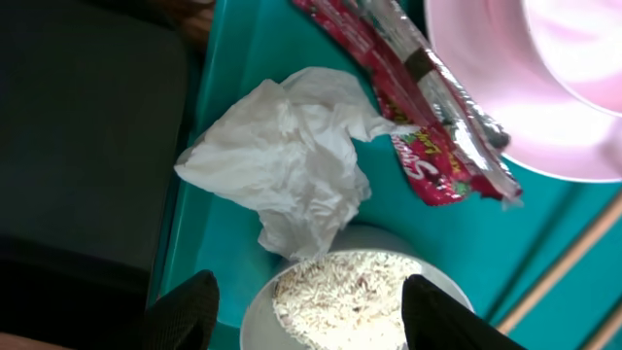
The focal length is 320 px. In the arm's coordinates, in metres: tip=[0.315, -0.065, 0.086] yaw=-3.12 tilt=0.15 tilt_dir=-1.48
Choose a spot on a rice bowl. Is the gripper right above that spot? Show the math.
Rice bowl: pixel (254, 316)
Spot straight below the gripper: (310, 232)
Offset right in the image ≈ -0.031 m
Offset up in the image ≈ -0.067 m
Image right, in the arm's axes = (cos(yaw), sin(yaw)) = (cos(-3.12), sin(-3.12)) = (-1.000, -0.022)
Image up, in the arm's axes = (-sin(yaw), cos(yaw)) = (0.022, -1.000)
Move = offset right × image right + offset up × image up = -0.031 × (-1.000, -0.022) + (-0.067) × (0.022, -1.000) = (0.030, 0.068) m
New position = tip + move = (0.315, -0.065) + (0.030, 0.068) = (0.345, 0.003) m
Length of the move = √(0.030² + 0.068²) = 0.074 m
Lined up (within 0.02 m)? 0.074 ≥ 0.02, so no
